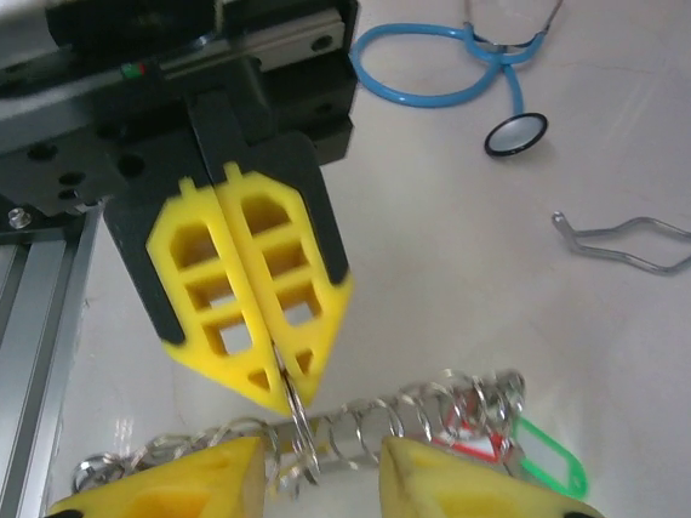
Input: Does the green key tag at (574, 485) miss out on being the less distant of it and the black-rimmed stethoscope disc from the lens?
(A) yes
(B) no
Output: B
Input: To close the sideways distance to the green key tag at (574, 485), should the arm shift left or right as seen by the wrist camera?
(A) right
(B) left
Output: A
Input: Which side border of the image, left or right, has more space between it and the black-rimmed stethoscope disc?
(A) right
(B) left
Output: B
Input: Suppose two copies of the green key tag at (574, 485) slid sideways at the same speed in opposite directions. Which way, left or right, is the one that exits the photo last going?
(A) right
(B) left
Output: B
